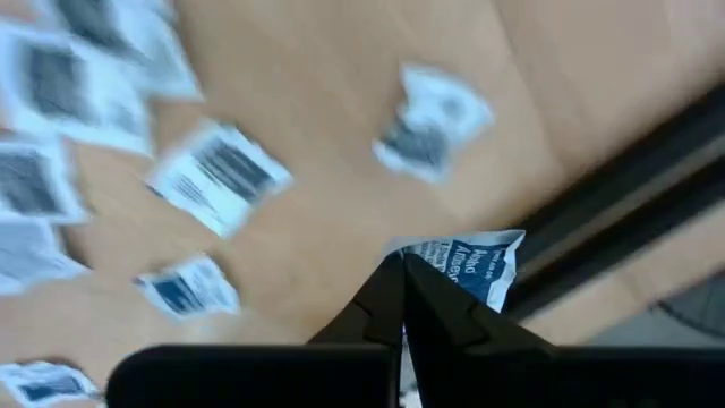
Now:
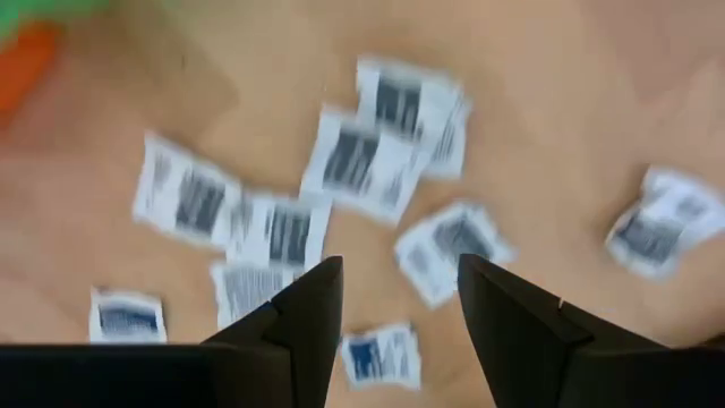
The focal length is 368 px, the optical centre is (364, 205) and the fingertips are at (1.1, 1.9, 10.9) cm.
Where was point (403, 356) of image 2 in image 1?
[216, 286]
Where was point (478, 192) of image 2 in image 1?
[228, 110]
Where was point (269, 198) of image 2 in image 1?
out of view
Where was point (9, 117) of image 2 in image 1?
out of view
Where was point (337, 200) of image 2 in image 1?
[68, 134]
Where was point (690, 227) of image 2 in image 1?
[459, 126]
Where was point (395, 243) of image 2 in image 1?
[156, 175]
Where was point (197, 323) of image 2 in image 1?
out of view
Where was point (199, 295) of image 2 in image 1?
out of view
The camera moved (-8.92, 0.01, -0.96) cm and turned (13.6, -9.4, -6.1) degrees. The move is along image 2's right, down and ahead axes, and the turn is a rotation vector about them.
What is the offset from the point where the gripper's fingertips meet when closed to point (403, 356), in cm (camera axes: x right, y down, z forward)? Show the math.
In image 1: (216, 286)
Lens distortion: small
Without the rotation = (216, 286) rotated by (-13.6, 9.4, 6.1) degrees = (261, 363)
Disparity in x = 261 − 403 = -142 px
Pixels from centre = 261 − 364 = -103 px
Depth = (focal length × move right − pixels from centre × move ahead) / disparity = (368 × (-8.92) − (-103) × (-0.96)) / (-142) = (-3282.56 − 98.88) / (-142) = -3381.44 / (-142) = 23.8 cm
Right of the camera = (x − centre x) × depth / focal length = (403 − 364) × 23.8 / 368 = 2.5 cm
Down from the camera = (y − centre y) × depth / focal length = (356 − 205) × 23.8 / 368 = 9.8 cm
From the fingertips = (right, down, depth) − fingertips = (2.5, 9.8, 23.8) − (1.1, 1.9, 10.9) = (1.4, 7.9, 12.9) cm
Between the fingers? no
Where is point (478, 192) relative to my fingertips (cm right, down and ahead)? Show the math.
In image 1: (228, 110)
Lens distortion: small
Without the rotation = (228, 110) rotated by (-13.6, 9.4, 6.1) degrees = (302, 192)
Disparity in x = 302 − 478 = -176 px
Pixels from centre = 302 − 364 = -62 px
Depth = (focal length × move right − pixels from centre × move ahead) / disparity = (368 × (-8.92) − (-62) × (-0.96)) / (-176) = (-3282.56 − 59.52) / (-176) = -3342.08 / (-176) = 19.0 cm
Right of the camera = (x − centre x) × depth / focal length = (478 − 364) × 19.0 / 368 = 5.9 cm
Down from the camera = (y − centre y) × depth / focal length = (192 − 205) × 19.0 / 368 = -0.7 cm
From the fingertips = (right, down, depth) − fingertips = (5.9, -0.7, 19.0) − (1.1, 1.9, 10.9) = (4.8, -2.6, 8.1) cm
Between the fingers? no
